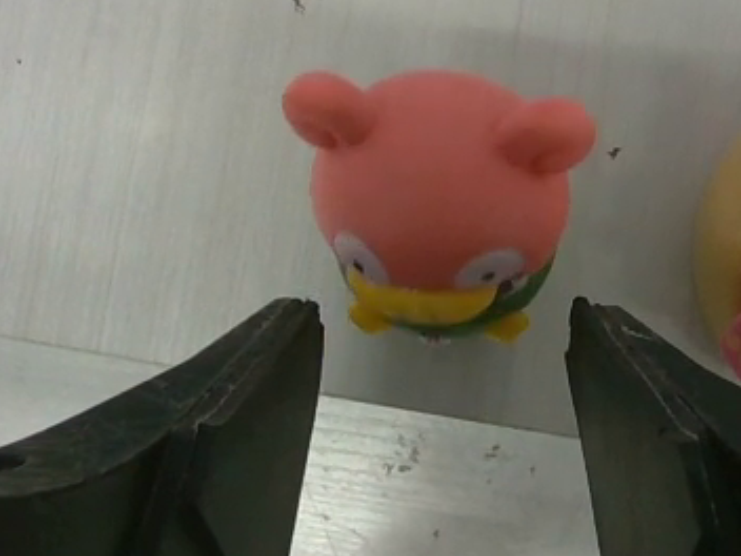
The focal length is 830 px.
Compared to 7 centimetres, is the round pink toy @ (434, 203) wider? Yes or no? no
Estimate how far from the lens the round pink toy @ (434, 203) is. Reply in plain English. It's 13.1 centimetres away.
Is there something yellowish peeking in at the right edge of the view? Yes, there is.
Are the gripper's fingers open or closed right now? The gripper's fingers are open, with a wide gap between them.
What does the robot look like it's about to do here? It seems to be lining up its gripper to pick up the toy figure.
